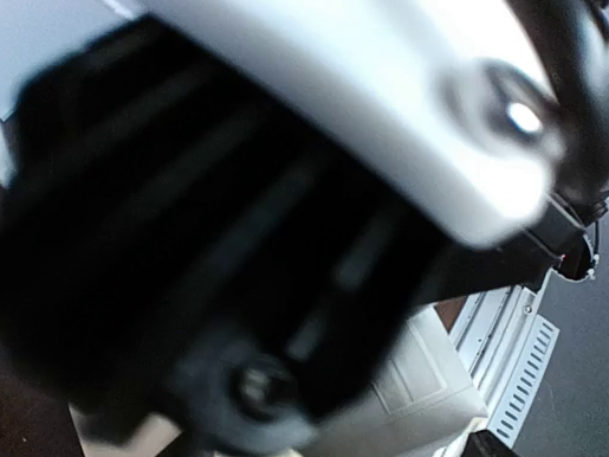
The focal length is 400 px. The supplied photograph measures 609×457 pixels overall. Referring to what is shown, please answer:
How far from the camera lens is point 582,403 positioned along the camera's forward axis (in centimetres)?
35.8

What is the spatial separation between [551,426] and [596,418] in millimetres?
75

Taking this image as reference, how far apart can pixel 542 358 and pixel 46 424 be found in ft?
1.803

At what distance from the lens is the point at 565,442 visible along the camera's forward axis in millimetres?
336

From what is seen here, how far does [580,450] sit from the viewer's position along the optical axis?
1.084 feet

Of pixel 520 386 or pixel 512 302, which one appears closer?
pixel 520 386

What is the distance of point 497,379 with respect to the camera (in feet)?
1.223

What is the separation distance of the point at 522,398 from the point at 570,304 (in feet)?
0.486

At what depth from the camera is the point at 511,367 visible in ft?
1.245

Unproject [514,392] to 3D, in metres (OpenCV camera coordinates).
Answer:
(0.228, 0.178, 0.366)

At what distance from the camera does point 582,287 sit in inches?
17.15

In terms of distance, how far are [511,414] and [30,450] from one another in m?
0.512

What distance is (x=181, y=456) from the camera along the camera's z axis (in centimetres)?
8.0

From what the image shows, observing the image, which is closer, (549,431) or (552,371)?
(549,431)

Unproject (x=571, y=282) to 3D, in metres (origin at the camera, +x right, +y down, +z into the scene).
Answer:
(0.350, 0.068, 0.438)

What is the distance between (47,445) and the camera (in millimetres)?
306

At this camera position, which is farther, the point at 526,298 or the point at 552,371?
the point at 526,298
